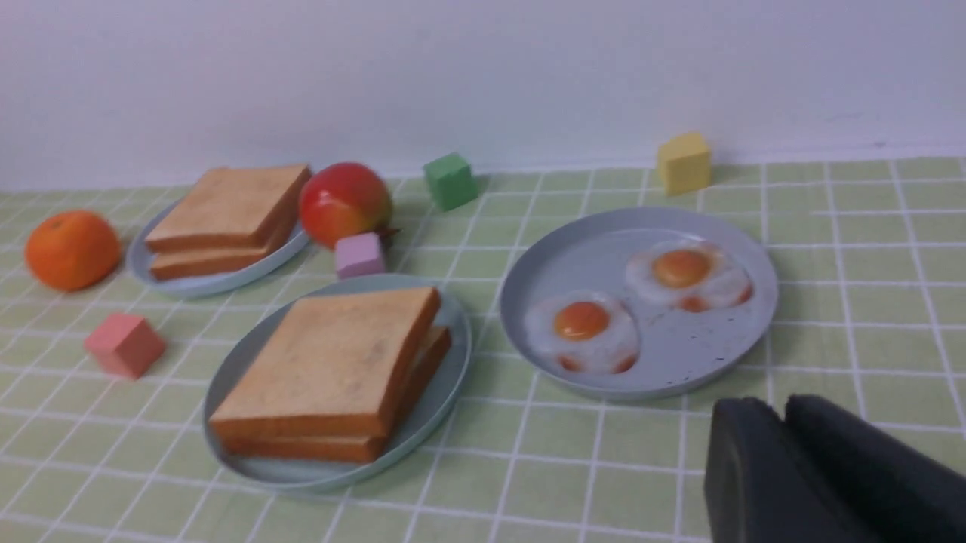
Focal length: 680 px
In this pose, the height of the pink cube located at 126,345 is 35 mm.
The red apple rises 73 mm from the table.
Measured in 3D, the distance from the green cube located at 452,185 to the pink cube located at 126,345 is 294 mm.
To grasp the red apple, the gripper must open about 75 mm.
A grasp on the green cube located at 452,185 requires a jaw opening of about 41 mm.
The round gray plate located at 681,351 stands 19 mm high.
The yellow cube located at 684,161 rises 35 mm from the table.
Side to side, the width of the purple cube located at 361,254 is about 37 mm.
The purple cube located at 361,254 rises 36 mm from the table.
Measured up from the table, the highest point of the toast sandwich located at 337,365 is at 56 mm.
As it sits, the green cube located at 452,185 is 35 mm tall.
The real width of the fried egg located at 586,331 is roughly 76 mm.
